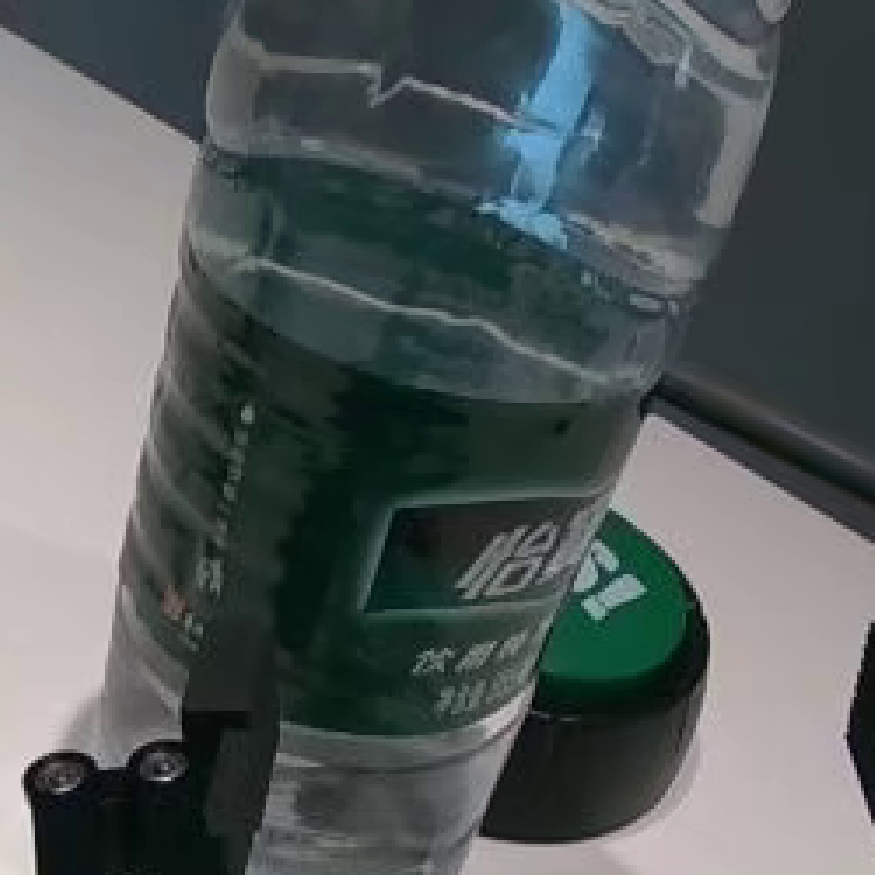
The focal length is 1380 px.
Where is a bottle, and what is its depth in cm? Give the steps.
Location: (439, 334)
Edge pixels: (187, 204), (679, 327)
Size in the image = sqrt((679 - 187)^2 + (327 - 204)^2) = 507 px
True size: about 5.9 cm
Distance = focal length * true size / size in the image = 1380 * 5.9 / 507 = 16.1 cm
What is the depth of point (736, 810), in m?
0.289
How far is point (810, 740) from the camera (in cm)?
31.5
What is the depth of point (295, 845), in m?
0.194
